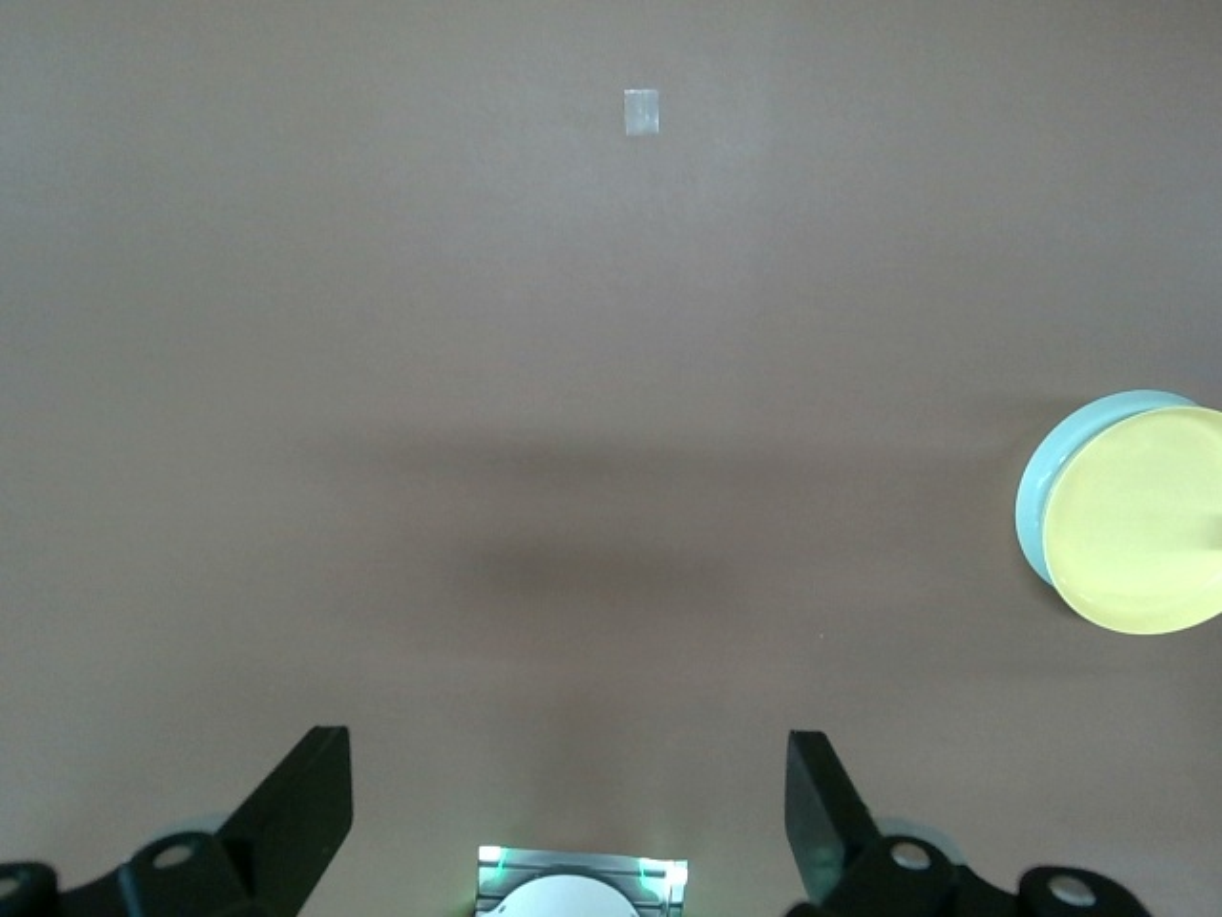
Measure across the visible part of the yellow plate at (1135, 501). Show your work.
True size ≈ 18.0 cm
Edge pixels: (1133, 417), (1133, 633)
Apparent size = 633 - 417 = 216 px
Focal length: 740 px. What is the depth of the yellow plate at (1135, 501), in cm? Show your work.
Depth = focal length · true size / apparent size = 740 · 18.0 / 216 = 61.7 cm
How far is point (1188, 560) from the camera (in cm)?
60.5
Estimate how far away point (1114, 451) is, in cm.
57.9
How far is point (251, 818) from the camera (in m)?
0.12
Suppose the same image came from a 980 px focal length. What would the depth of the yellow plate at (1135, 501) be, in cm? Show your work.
Depth = focal length · true size / apparent size = 980 · 18.0 / 216 = 81.7 cm
